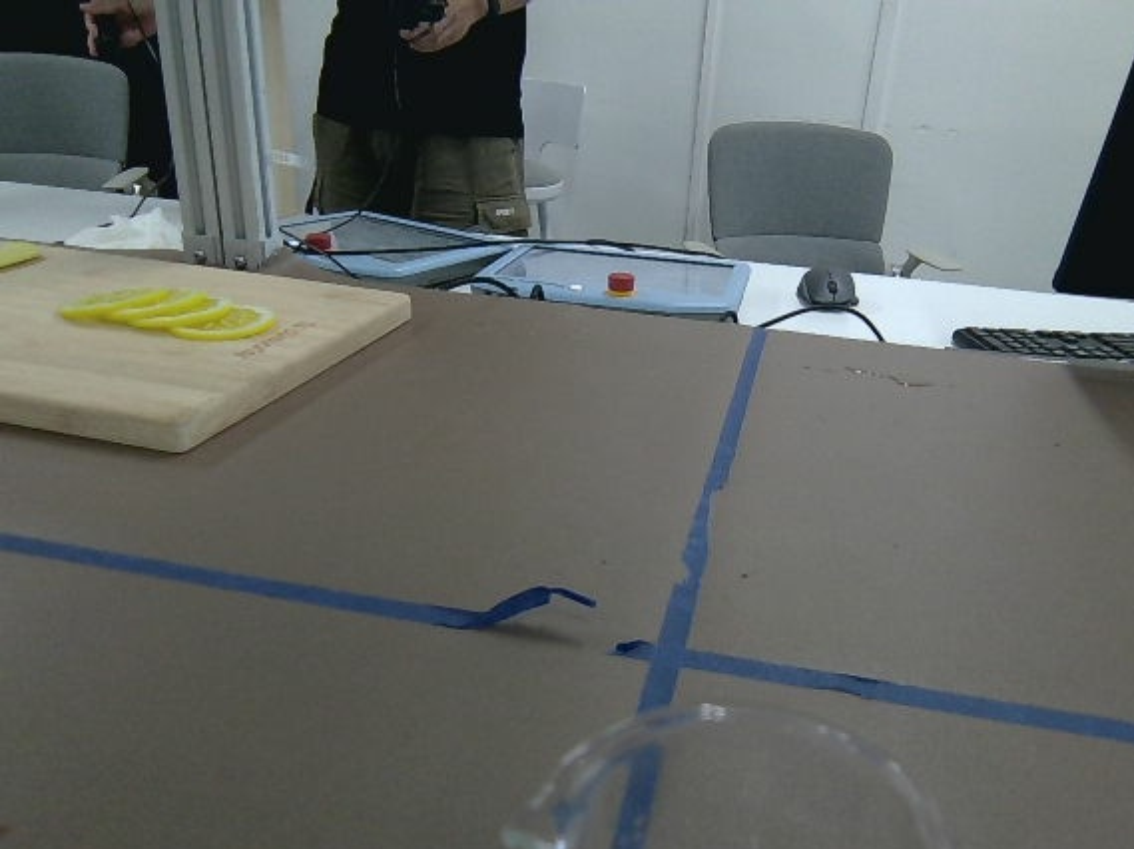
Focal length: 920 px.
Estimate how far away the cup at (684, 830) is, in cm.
24.3
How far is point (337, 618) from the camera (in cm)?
31.5
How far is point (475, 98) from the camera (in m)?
1.574
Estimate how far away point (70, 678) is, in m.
0.278
